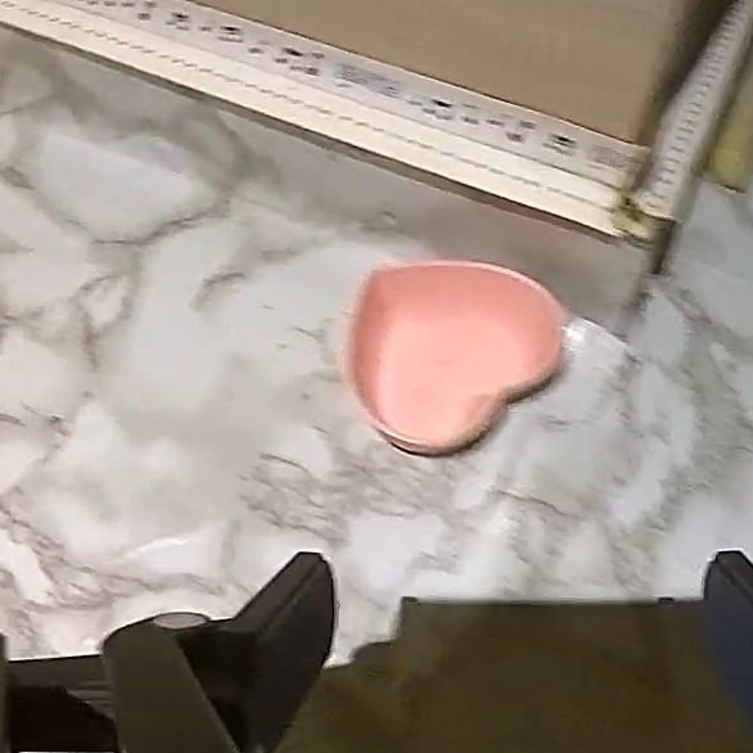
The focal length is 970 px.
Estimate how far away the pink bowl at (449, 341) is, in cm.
31.9
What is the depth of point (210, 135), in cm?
34.9
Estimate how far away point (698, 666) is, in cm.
28.1
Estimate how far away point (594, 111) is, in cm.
29.5
